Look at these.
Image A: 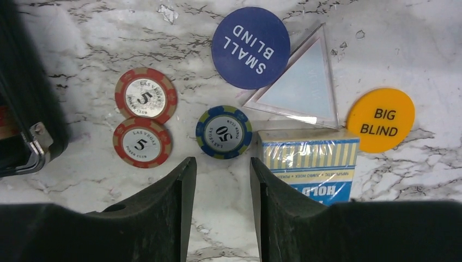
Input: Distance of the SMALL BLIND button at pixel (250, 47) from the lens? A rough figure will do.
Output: 143 mm
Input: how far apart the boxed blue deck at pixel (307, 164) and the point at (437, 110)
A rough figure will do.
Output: 107 mm
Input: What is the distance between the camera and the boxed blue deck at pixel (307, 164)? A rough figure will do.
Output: 157 mm
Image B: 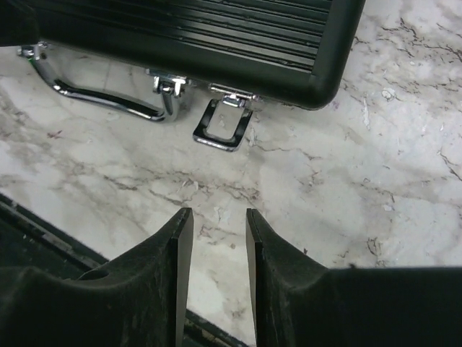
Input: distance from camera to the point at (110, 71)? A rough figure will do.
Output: 233 mm
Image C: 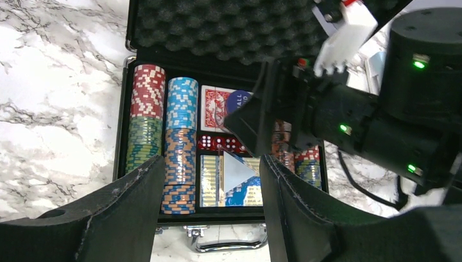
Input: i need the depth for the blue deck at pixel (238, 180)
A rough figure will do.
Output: 361 mm
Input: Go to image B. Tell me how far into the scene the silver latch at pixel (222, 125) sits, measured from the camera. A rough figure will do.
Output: 222 mm
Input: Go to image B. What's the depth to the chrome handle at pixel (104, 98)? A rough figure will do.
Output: 231 mm
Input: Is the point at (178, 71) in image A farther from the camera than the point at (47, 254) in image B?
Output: no
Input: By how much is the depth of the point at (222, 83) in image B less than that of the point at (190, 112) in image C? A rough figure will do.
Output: 187 mm
